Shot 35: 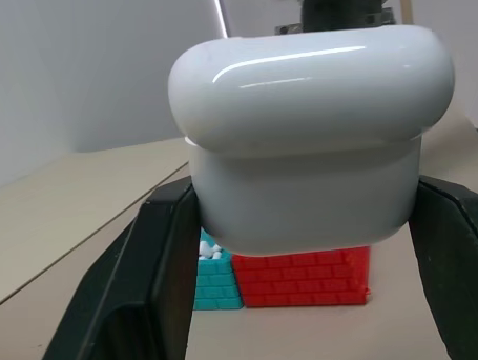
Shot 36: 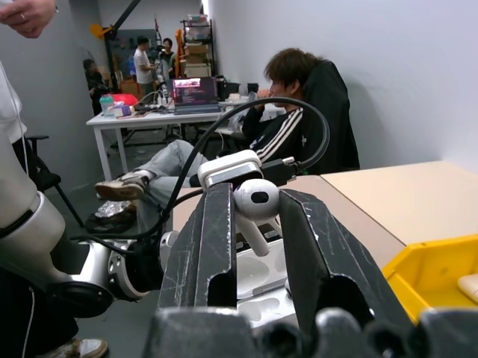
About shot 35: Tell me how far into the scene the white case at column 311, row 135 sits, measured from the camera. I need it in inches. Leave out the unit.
2.8

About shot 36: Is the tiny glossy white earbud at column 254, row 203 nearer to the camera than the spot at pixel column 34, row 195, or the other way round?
tiny glossy white earbud at column 254, row 203

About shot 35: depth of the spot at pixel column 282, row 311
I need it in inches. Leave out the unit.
8.9

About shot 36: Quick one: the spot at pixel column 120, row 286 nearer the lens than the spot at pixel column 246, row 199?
No

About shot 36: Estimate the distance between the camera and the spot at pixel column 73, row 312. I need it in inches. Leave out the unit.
12.0

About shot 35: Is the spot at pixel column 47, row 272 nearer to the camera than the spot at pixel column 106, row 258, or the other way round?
spot at pixel column 106, row 258

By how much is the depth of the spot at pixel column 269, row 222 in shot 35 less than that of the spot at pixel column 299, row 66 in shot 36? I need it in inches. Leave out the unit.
42.7

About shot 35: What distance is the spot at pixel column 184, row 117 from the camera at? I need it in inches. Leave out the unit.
2.8

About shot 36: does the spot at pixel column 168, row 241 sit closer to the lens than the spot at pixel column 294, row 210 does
No

